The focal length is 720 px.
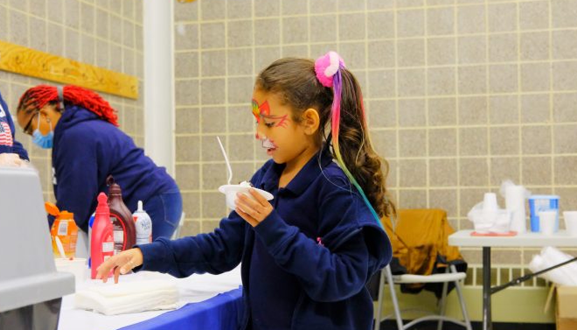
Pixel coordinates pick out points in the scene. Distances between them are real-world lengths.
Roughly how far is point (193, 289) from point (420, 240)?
2.77 metres

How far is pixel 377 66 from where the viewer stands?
4683mm

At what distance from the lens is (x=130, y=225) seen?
79.0 inches

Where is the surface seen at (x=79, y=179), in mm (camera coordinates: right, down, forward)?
(-764, 51, 2632)

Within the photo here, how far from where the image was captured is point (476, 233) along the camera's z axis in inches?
134

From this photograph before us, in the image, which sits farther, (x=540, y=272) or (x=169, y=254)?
(x=540, y=272)

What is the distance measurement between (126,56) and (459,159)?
2235mm

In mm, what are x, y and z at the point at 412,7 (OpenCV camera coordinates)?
(801, -1019, 4634)

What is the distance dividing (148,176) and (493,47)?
2592 millimetres

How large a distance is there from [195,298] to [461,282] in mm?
3200

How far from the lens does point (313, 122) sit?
4.92ft

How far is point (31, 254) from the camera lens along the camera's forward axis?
824 millimetres

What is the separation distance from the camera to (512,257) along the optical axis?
4473 millimetres

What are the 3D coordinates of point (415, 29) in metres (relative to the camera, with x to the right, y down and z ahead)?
(0.82, -0.88, 4.63)

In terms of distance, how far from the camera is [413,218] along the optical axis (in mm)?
4418

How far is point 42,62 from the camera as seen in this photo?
12.2ft

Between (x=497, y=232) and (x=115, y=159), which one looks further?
(x=497, y=232)

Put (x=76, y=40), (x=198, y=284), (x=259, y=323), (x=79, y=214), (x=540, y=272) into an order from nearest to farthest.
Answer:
(x=259, y=323) → (x=198, y=284) → (x=79, y=214) → (x=540, y=272) → (x=76, y=40)

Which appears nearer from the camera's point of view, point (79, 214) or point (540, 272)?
point (79, 214)

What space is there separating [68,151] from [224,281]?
1120 millimetres

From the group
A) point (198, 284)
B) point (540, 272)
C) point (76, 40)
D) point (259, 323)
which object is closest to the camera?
point (259, 323)

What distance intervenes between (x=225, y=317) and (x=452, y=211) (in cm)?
316

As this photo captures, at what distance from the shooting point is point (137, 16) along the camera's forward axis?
478 cm
